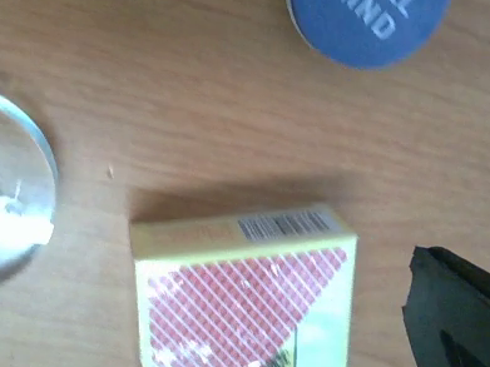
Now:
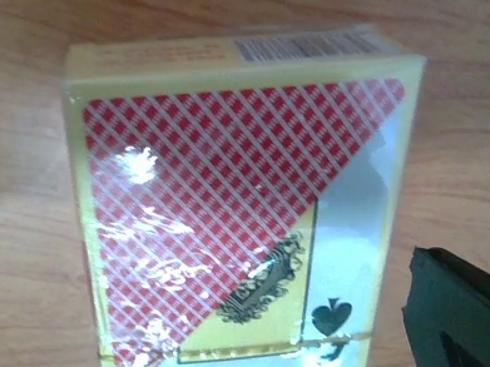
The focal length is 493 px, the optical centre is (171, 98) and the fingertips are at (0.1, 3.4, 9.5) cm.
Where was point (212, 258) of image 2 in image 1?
out of view
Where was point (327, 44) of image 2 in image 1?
[297, 224]
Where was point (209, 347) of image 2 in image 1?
out of view
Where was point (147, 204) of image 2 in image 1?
[185, 335]
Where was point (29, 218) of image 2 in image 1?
[93, 344]
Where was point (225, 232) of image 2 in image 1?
[236, 352]
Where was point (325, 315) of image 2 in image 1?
out of view
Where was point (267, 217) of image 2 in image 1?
[264, 340]
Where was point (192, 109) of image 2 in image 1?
[215, 272]
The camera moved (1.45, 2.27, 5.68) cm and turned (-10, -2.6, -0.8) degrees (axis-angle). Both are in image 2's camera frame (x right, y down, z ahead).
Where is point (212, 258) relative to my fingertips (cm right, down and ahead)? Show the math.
Match in image 1: out of view, so can't triangulate
Depth by eye ≈ 10.1 cm
Right of the camera = (x - centre x) × depth / focal length = (212 - 171) × 10.1 / 493 = 0.8 cm
Down from the camera = (y - centre y) × depth / focal length = (258 - 98) × 10.1 / 493 = 3.3 cm
Offset = (right, down, depth) - fingertips = (0.8, 3.3, 10.1) - (0.1, 3.4, 9.5) = (0.7, -0.1, 0.6) cm
Between the fingers? maybe
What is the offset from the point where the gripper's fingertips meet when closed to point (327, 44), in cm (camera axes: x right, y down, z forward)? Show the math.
Match in image 1: (297, 224)
Lens distortion: small
Without the rotation = (297, 224) rotated by (10, 2.6, 0.8) degrees = (316, 138)
Shift in y = 138 - 44 = 94 px
Pixels from centre = 138 - 98 = 40 px
Depth = (focal length × move down - pixels from centre × move ahead) / shift = (493 × 2.27 - 40 × 5.68) / 94 = (1119.11 - 227.2) / 94 = 891.91 / 94 = 9.5 cm
Right of the camera = (x - centre x) × depth / focal length = (327 - 171) × 9.5 / 493 = 3.0 cm
Down from the camera = (y - centre y) × depth / focal length = (44 - 98) × 9.5 / 493 = -1.0 cm
Offset = (right, down, depth) - fingertips = (3.0, -1.0, 9.5) - (0.1, 3.4, 9.5) = (2.9, -4.4, 0.0) cm
Between the fingers? no
